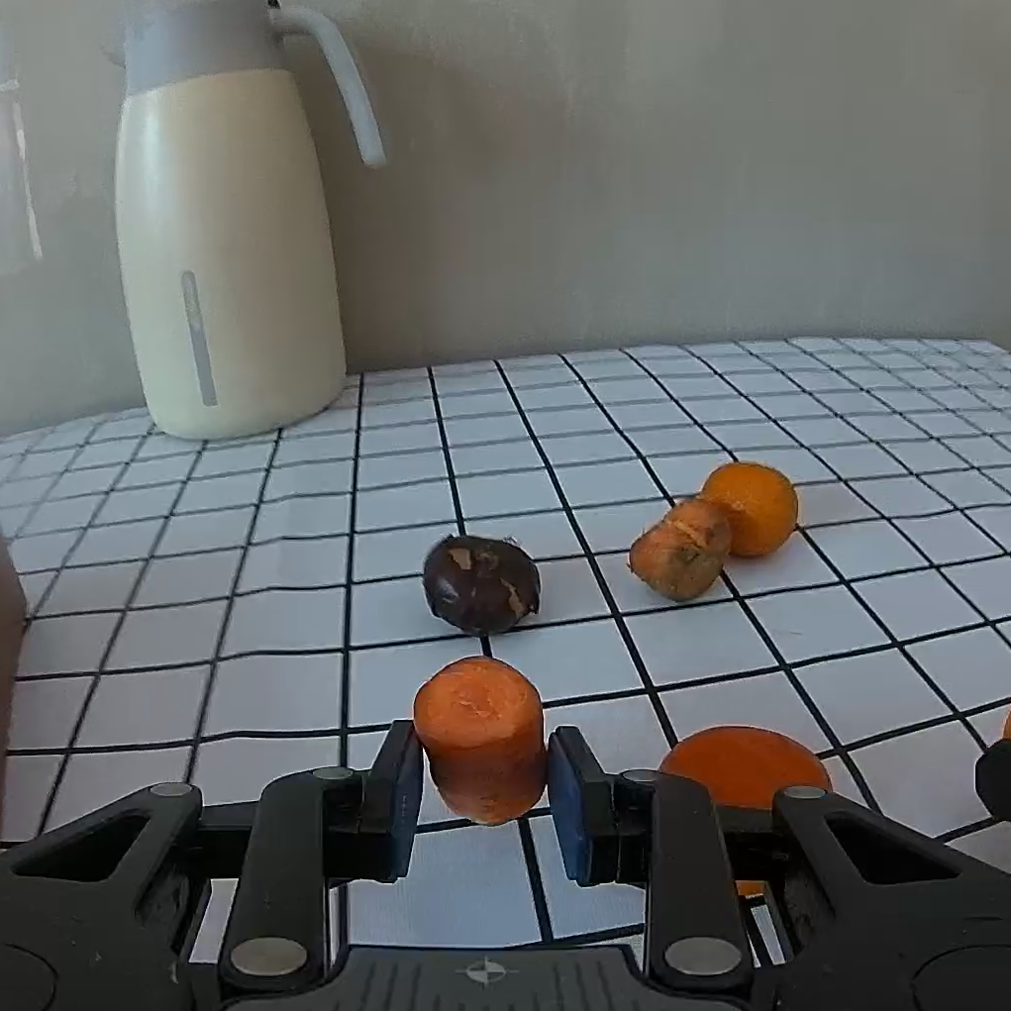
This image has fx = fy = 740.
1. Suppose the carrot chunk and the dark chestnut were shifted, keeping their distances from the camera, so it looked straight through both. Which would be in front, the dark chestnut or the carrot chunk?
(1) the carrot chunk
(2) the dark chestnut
(1) the carrot chunk
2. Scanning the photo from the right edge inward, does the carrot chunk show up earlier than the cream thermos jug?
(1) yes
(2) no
(1) yes
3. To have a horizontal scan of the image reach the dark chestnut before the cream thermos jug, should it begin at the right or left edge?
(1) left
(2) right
(2) right
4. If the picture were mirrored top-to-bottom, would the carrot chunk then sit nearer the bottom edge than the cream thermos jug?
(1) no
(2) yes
(1) no
